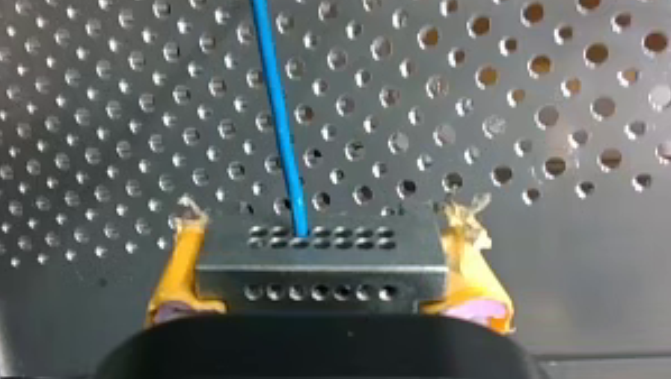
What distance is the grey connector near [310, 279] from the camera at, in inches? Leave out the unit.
4.4
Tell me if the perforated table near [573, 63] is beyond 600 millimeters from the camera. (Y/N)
N.
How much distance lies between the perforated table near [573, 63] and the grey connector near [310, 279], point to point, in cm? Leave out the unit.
18.5
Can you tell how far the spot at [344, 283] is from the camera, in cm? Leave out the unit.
11.2
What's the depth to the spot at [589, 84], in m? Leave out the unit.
0.258
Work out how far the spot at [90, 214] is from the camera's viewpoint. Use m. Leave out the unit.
0.351
